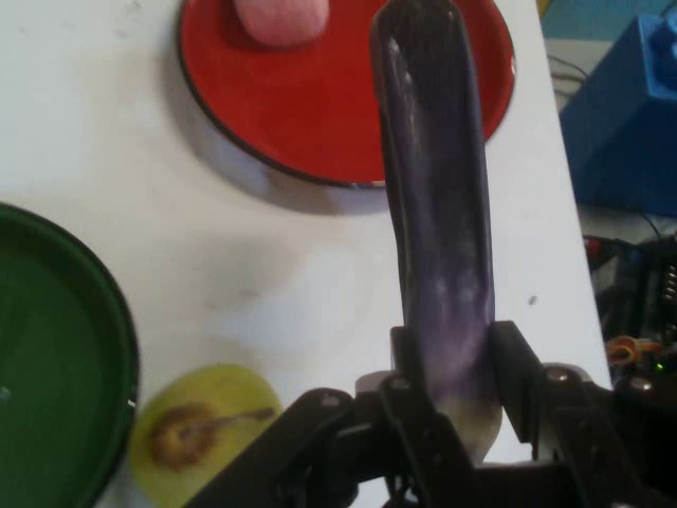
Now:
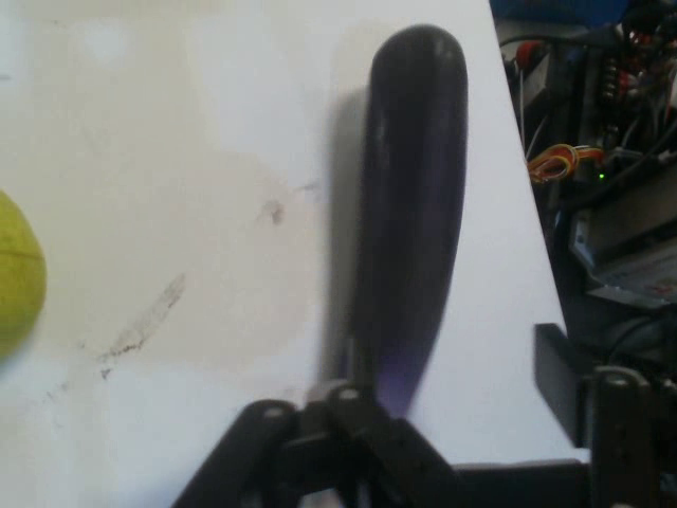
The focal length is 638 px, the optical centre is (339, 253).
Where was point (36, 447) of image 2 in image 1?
out of view
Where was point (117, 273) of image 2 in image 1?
hidden
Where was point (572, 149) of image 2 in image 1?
[635, 341]
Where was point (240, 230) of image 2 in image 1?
hidden
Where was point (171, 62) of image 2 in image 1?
[364, 286]
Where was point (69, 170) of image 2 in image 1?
[295, 358]
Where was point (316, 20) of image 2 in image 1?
hidden
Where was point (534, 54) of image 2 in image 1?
[604, 252]
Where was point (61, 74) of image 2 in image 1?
[294, 290]
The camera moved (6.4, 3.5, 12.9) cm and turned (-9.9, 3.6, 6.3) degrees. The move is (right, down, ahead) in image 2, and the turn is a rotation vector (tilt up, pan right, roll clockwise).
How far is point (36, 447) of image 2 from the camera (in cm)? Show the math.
Same point in image 1: out of view, so can't triangulate
Depth by eye: about 24.1 cm
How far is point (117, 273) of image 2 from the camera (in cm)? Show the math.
Same point in image 1: hidden, so can't triangulate
Depth by eye: about 26.3 cm
